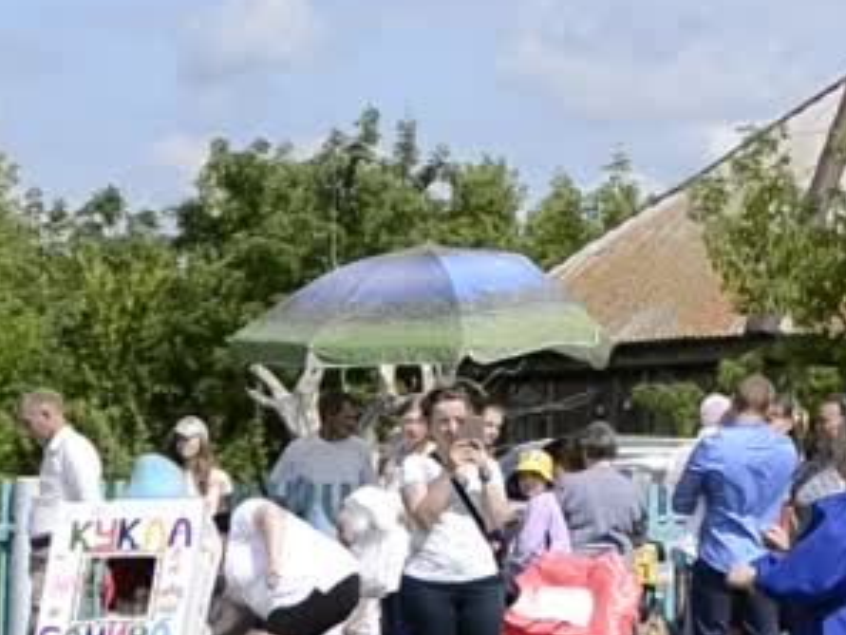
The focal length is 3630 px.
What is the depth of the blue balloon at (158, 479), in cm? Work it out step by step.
Opposite edges: (124, 488), (192, 488)
Physical size ≈ 35.1 cm
Size in the image = 192 − 124 = 68 px
Distance = focal length × physical size ÷ size in the image = 3630 × 35.1 ÷ 68 = 1873.7 cm
